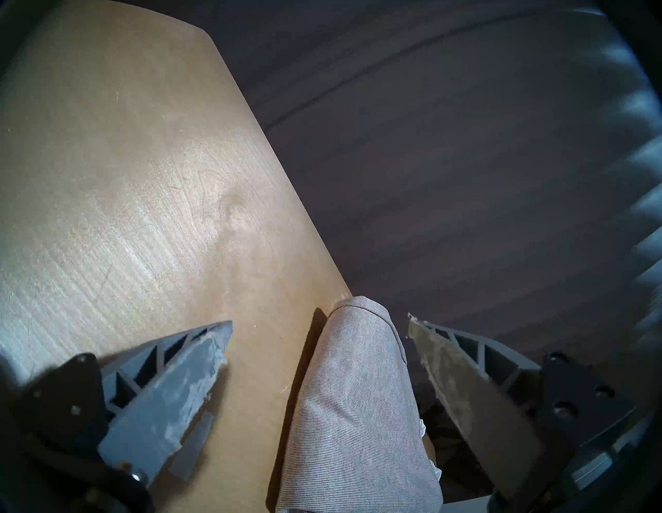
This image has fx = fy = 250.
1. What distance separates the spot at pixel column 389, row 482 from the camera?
20.0 cm.
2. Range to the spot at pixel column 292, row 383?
24.0 cm.
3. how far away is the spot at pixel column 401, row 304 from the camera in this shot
110.2 cm.
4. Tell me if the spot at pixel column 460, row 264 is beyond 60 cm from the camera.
Yes.
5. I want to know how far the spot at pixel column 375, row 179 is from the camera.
89.4 cm.
